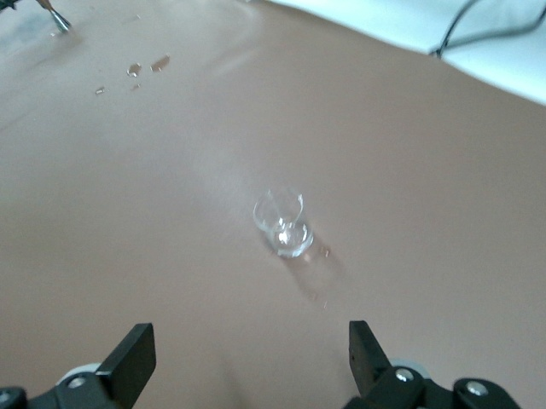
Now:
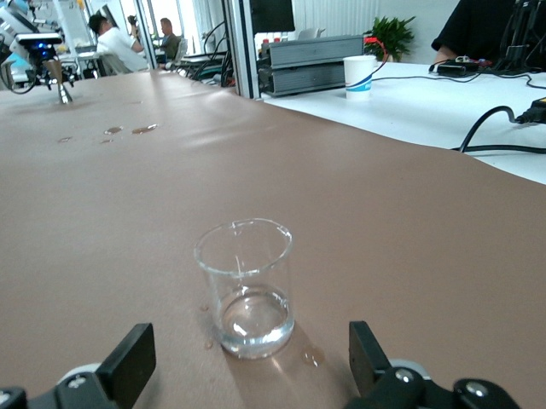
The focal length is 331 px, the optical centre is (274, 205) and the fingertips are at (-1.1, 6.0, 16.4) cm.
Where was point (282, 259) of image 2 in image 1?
[301, 215]
